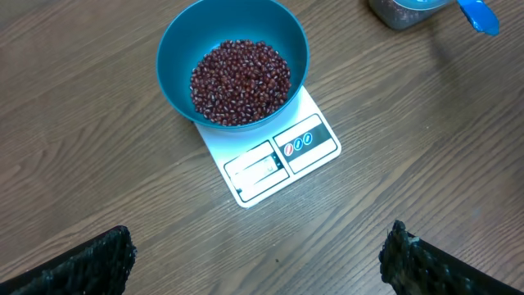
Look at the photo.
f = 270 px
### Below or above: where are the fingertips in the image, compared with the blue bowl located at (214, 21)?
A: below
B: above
A: below

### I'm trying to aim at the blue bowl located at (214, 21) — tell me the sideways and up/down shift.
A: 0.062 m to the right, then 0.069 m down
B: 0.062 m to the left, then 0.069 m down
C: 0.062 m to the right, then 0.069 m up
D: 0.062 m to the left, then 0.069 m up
D: 0.062 m to the left, then 0.069 m up

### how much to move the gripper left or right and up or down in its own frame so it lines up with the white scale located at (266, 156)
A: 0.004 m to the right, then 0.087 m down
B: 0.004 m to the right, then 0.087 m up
A: 0.004 m to the right, then 0.087 m down

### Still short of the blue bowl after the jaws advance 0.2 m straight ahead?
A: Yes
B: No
A: Yes

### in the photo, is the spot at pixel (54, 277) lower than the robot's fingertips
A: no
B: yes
B: yes

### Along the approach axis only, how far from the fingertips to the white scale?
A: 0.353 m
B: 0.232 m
B: 0.232 m

